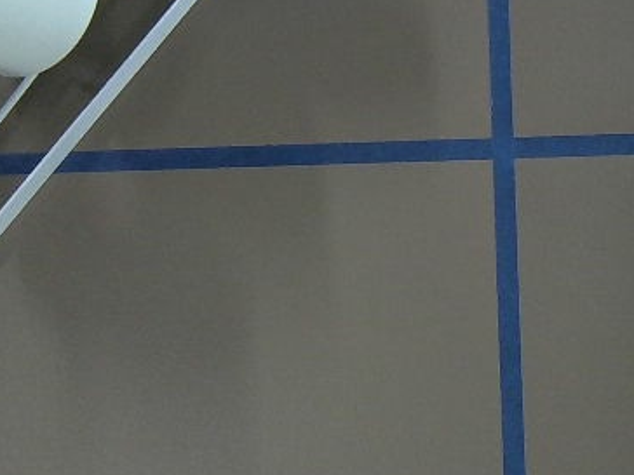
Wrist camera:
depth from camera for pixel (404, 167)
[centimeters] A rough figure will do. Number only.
37
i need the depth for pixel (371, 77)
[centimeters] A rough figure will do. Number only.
38
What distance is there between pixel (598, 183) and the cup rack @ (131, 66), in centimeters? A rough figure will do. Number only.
22
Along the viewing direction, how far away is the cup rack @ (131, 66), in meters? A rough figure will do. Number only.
0.39
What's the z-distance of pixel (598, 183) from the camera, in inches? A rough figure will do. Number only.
14
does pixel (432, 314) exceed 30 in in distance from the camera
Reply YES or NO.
NO
